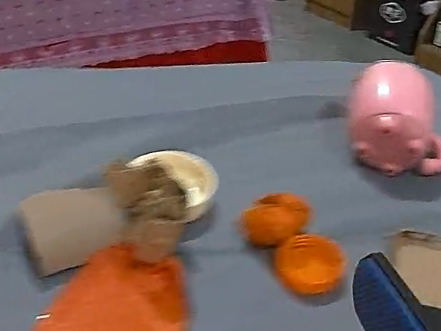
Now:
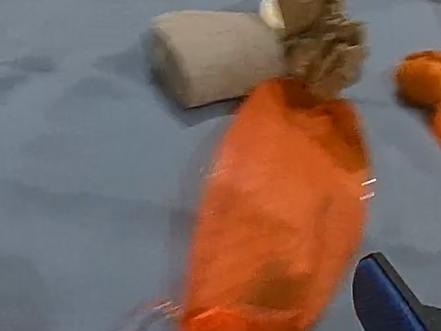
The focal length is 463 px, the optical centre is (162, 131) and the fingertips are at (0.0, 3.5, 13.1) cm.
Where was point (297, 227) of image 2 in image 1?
out of view
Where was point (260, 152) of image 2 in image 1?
[77, 316]
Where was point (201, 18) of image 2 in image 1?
[53, 199]
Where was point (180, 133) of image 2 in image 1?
[36, 297]
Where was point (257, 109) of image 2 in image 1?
[87, 277]
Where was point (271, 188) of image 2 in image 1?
out of view
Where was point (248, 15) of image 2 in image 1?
[97, 190]
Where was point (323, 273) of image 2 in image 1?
out of view
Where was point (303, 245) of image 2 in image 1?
out of view
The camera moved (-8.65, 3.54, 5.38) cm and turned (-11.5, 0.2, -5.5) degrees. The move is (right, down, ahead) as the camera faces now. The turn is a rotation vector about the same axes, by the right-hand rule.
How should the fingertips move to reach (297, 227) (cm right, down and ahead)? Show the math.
Same point in image 1: out of view, so can't triangulate
Depth ≈ 14.4 cm
Right of the camera ≈ 4.4 cm
Down from the camera ≈ 3.1 cm
Offset = (right, down, depth) − fingertips = (4.4, 3.1, 14.4) − (0.0, 3.5, 13.1) = (4.4, -0.4, 1.3) cm
Is that point where the fingertips would close? maybe
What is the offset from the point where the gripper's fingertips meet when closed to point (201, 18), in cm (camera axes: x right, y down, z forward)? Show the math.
Same point in image 1: (53, 199)
Lens distortion: small
With the camera's turn undone = (53, 199) rotated by (11.5, -0.2, 5.5) degrees = (51, 95)
Parallax in x = 51 − 201 = -150 px
Pixels from centre = 51 − 162 = -111 px
Depth = (focal length × move right − pixels from centre × move ahead) / parallax = (463 × (-8.65) − (-111) × 5.38) / (-150) = (-4004.95 − (-597.18)) / (-150) = -3407.77 / (-150) = 22.7 cm
Right of the camera ≈ 1.9 cm
Down from the camera ≈ -5.7 cm
Offset = (right, down, depth) − fingertips = (1.9, -5.7, 22.7) − (0.0, 3.5, 13.1) = (1.9, -9.2, 9.6) cm
Is that point where the fingertips would close? no
